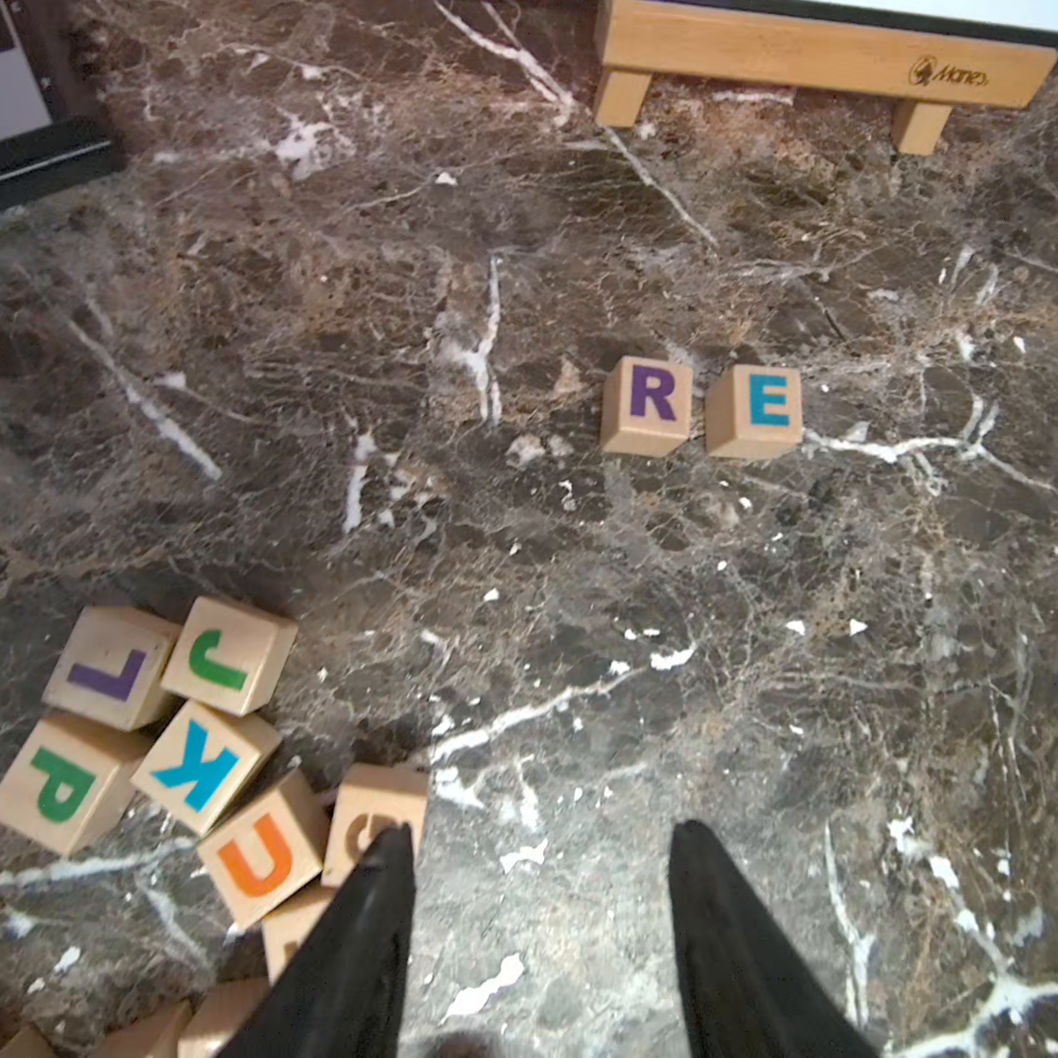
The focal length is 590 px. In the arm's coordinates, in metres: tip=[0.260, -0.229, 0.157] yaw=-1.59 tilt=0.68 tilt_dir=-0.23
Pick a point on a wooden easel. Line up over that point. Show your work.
Wooden easel: at (819, 55)
Spot straight below the gripper: (472, 724)
Offset right in the image ~ 0.131 m
Offset up in the image ~ 0.248 m
Image right, in the arm's axes = (cos(yaw), sin(yaw)) = (cos(-1.59), sin(-1.59)) = (-0.019, -1.000)
Image up, in the arm's axes = (-sin(yaw), cos(yaw)) = (1.000, -0.019)
Move = offset right * image right + offset up * image up = 0.131 * (-0.019, -1.000) + 0.248 * (1.000, -0.019) = (0.246, -0.136) m
Target = tip + move = (0.260, -0.229) + (0.246, -0.136) = (0.506, -0.365) m
Length of the move = sqrt(0.246**2 + (-0.136)**2) = 0.281 m
Lined up before moving (within 0.02 m)? 0.281 >= 0.02, so no
